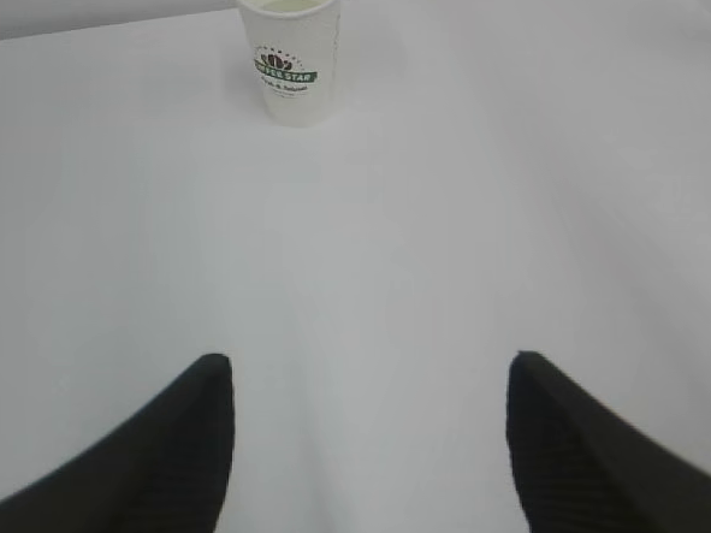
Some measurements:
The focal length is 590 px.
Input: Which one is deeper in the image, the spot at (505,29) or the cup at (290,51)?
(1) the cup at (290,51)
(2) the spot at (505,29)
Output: 2
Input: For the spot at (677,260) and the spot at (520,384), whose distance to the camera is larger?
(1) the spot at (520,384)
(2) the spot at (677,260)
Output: 2
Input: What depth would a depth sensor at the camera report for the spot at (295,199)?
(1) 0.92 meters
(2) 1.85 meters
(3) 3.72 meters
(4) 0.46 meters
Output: 4
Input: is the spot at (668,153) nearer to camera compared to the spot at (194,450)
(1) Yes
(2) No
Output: 2
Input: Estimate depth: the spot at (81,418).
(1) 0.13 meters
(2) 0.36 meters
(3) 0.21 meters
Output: 2
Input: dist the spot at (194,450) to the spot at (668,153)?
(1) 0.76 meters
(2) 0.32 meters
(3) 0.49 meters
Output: 3
